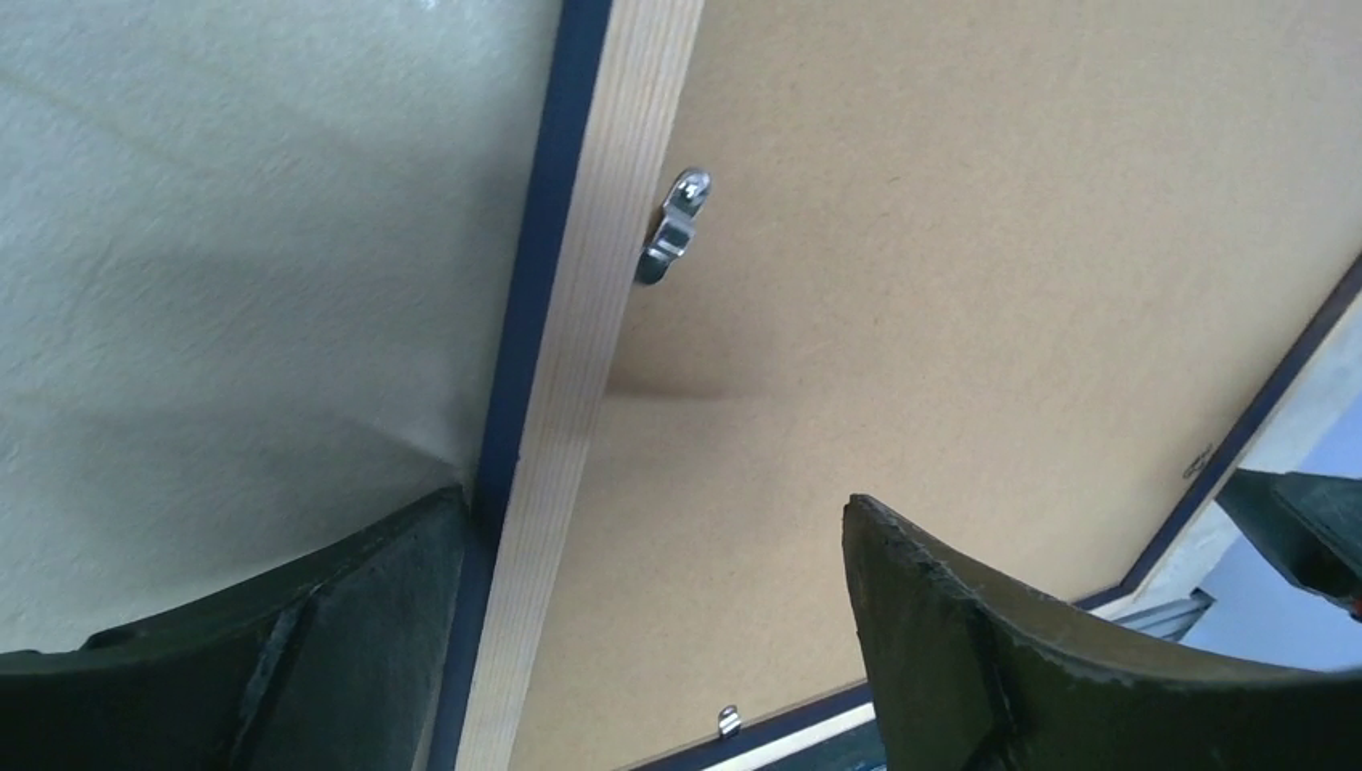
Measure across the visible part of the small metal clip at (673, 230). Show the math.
True size ≈ 2.4 cm
Endpoints: (651, 283), (700, 169)
Apparent size = √((700 - 651)² + (283 - 169)²) = 124 px
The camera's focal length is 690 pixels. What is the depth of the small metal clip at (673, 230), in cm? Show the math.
Distance = focal length × true size / apparent size = 690 × 2.4 / 124 = 13.4 cm
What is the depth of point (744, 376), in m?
0.171
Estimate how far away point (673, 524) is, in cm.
18.7
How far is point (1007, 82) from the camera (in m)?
0.166
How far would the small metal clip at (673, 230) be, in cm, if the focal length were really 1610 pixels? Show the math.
Distance = focal length × true size / apparent size = 1610 × 2.4 / 124 = 31.2 cm
